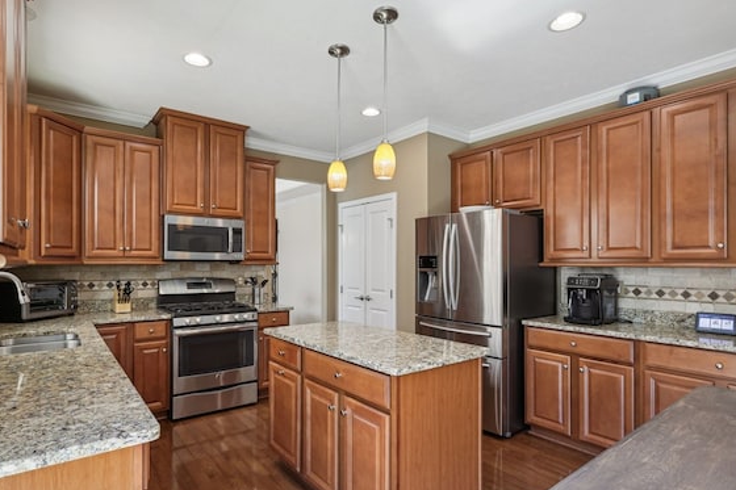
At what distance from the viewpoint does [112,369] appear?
1655 mm

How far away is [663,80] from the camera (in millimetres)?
3069

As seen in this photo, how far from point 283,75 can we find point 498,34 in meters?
1.44

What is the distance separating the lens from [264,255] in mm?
4310

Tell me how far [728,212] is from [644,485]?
2424mm

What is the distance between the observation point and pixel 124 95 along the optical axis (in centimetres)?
329

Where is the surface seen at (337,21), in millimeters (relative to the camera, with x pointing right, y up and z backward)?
(-175, 1226, -2324)

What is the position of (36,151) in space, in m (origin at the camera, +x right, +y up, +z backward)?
(-2.41, 0.68, -2.93)

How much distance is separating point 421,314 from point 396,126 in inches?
71.3

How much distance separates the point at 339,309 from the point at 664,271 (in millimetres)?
3177

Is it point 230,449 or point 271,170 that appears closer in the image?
point 230,449

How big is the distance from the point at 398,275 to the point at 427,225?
2.38 feet

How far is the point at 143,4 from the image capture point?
7.02 ft

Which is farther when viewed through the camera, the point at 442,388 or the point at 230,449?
the point at 230,449

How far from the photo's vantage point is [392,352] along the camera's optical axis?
1.99m

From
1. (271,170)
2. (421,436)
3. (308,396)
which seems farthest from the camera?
(271,170)

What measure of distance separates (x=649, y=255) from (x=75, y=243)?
14.0ft

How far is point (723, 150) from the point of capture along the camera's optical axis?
265 centimetres

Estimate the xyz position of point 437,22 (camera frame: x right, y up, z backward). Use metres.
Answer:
(0.37, 1.22, -2.35)

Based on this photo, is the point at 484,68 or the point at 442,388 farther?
the point at 484,68

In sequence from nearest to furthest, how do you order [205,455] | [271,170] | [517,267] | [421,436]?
[421,436] < [205,455] < [517,267] < [271,170]

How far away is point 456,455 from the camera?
2.01 metres

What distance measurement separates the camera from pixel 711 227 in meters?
2.68
